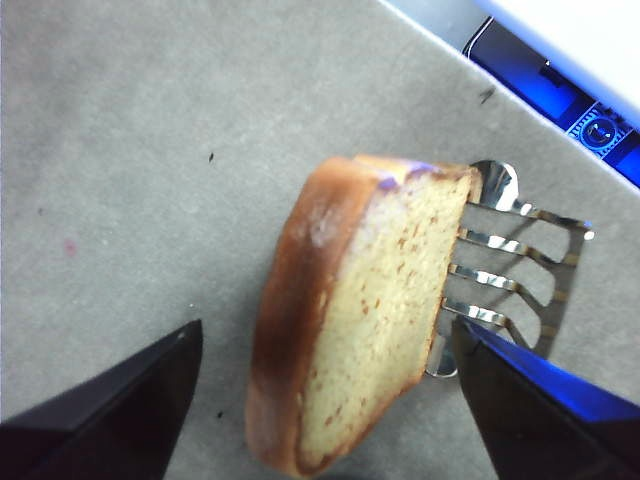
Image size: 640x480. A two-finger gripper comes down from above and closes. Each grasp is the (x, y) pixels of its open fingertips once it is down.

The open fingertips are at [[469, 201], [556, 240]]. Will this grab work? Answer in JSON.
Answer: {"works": false, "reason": "misses"}

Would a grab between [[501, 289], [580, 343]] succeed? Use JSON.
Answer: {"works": true}

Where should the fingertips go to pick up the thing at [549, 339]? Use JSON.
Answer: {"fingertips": [[495, 287], [604, 323]]}

